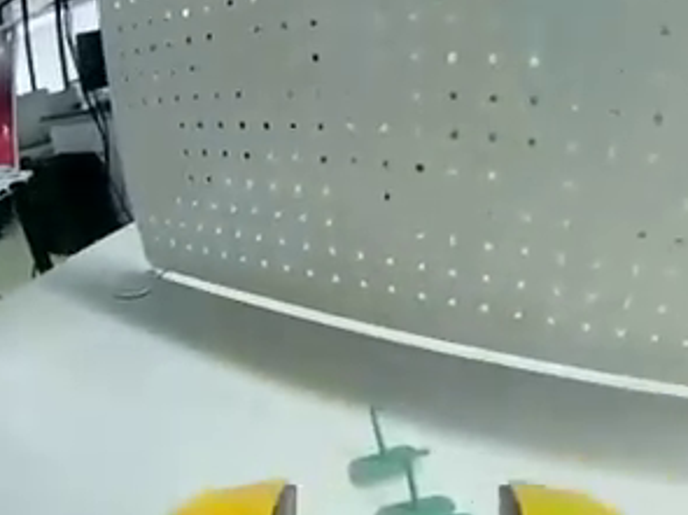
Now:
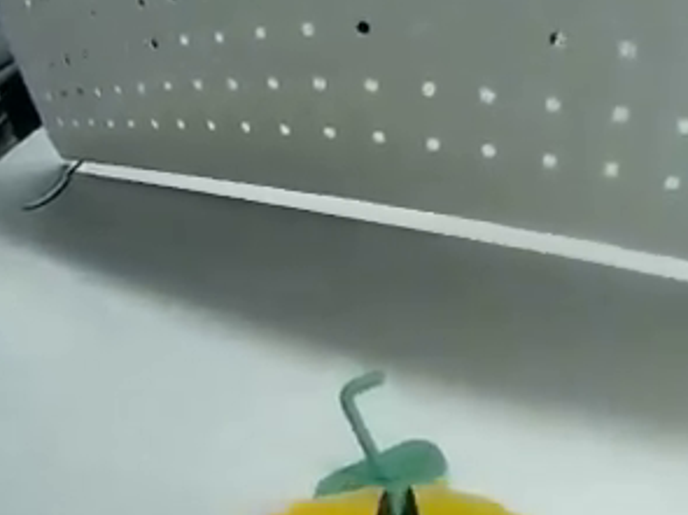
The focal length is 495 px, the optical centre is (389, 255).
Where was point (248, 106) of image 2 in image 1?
[314, 261]
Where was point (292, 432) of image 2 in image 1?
[335, 442]
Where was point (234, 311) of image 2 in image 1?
[298, 381]
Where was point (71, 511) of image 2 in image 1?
[190, 481]
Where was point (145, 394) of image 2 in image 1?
[242, 421]
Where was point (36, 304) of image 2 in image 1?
[147, 364]
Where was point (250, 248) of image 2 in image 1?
[306, 347]
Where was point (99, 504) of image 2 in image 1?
[211, 477]
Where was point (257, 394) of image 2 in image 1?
[314, 424]
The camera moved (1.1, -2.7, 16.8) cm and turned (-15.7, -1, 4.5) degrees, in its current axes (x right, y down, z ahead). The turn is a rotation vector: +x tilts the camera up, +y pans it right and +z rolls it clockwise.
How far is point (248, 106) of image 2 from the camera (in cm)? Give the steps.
Same point in image 1: (314, 261)
Lens distortion: too large to triangulate
Depth by eye ≈ 23.6 cm
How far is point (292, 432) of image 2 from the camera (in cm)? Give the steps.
Same point in image 1: (335, 442)
Lens distortion: too large to triangulate
Depth by eye ≈ 17.3 cm
